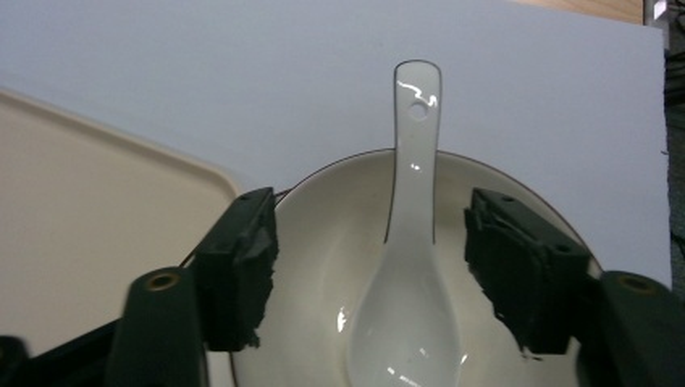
Prompt: the depth at the white spoon at pixel (x=409, y=242)? Answer in a sentence.
Response: Looking through the camera, the white spoon at pixel (x=409, y=242) is about 5.4 in away.

Prompt: What depth would a depth sensor at the camera report for the white bowl at pixel (x=323, y=242)? Answer in a sentence.
Response: The distance between the lens and the white bowl at pixel (x=323, y=242) is 5.6 in.

Prompt: Is pixel (x=168, y=118) less than 7 in out from the lens? Reply YES or NO.
Response: NO

Prompt: How far is pixel (x=31, y=273) from me, looking through this camera? Tell me briefly.
Response: The camera sees pixel (x=31, y=273) at a depth of 7.3 in.

Prompt: Camera distance of pixel (x=256, y=134)? Tell me briefly.
Response: The z-distance from the camera to pixel (x=256, y=134) is 9.1 in.

Prompt: Could you work out the distance between the white spoon at pixel (x=409, y=242) and pixel (x=256, y=134)? Answer in a sentence.
Response: The direct distance between the white spoon at pixel (x=409, y=242) and pixel (x=256, y=134) works out to 5.4 in.

Prompt: Is pixel (x=142, y=94) farther from the camera than pixel (x=453, y=197)? Reply YES or NO.
Response: YES

